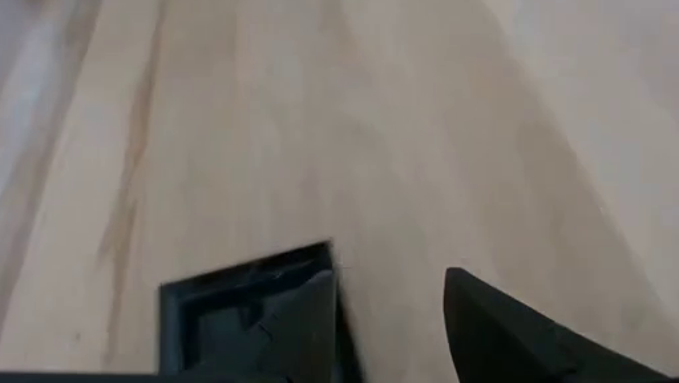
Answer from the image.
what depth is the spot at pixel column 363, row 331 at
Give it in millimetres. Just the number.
146
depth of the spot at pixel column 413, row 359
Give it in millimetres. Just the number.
138
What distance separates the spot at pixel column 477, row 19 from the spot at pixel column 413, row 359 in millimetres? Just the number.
187
